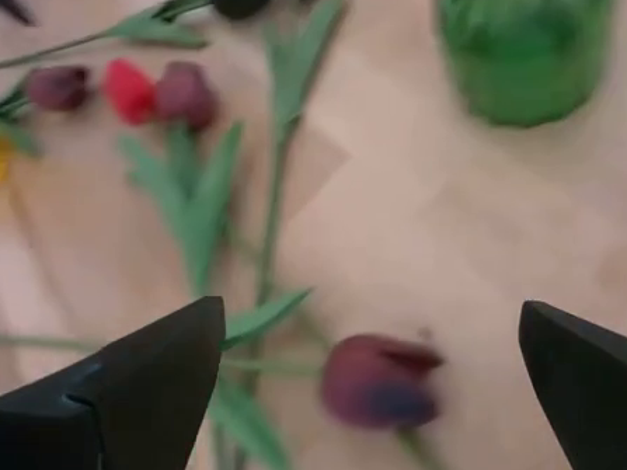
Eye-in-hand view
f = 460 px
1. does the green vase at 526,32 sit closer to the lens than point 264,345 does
yes
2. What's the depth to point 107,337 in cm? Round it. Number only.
26
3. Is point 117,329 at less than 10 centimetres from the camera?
no
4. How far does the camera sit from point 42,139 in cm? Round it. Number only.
36
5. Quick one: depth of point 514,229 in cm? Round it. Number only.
18
